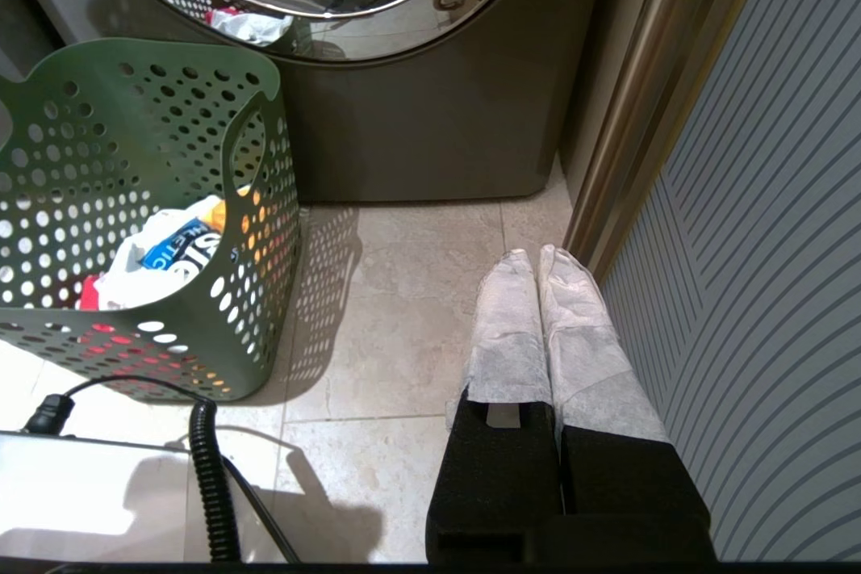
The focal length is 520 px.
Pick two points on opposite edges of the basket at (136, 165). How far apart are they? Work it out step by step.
Actual size ≈ 40.9 cm
Edges: (136, 39), (136, 374)
Apparent size = 374 − 39 = 335 px
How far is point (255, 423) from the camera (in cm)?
69.6
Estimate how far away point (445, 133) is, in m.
0.791
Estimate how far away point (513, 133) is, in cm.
81.0
